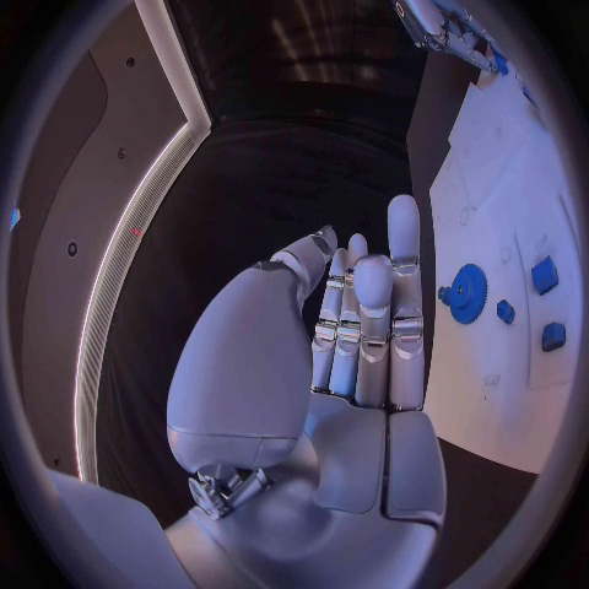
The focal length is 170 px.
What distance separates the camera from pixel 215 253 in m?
0.748

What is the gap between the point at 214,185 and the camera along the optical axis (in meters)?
0.898

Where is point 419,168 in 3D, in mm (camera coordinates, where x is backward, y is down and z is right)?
(-336, -276, 330)

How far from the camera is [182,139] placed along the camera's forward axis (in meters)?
0.980

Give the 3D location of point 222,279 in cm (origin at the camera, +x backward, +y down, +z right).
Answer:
(-70.1, -5.8, -33.1)

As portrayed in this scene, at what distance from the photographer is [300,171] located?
0.804 m

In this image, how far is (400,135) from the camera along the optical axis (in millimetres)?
787

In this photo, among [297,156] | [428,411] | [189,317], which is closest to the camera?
[428,411]

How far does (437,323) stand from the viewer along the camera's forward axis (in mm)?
216

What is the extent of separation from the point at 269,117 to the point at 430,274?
141.9 centimetres

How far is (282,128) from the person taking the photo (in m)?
0.957

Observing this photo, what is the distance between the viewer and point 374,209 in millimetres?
676

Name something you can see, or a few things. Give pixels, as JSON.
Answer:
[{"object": "gear", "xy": [466, 292]}]

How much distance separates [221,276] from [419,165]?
0.798 m

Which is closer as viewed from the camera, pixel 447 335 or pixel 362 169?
pixel 447 335

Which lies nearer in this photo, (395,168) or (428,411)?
(428,411)

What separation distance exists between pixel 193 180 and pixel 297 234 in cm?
92.2

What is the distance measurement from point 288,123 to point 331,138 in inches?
14.23
